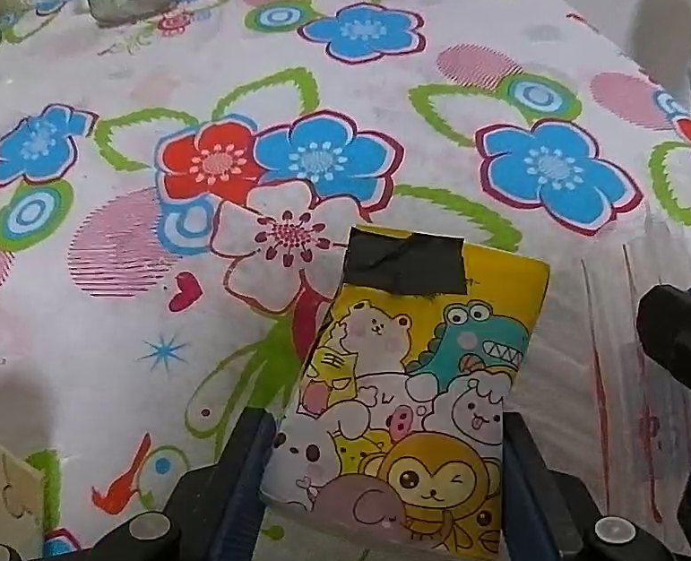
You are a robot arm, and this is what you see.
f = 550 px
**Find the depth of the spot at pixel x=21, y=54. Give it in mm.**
375

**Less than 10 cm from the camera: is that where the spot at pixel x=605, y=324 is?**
No.

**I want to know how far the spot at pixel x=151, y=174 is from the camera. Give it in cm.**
25.7

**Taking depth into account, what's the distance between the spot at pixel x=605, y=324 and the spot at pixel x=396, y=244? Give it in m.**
0.101

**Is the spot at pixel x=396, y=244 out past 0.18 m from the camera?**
No.

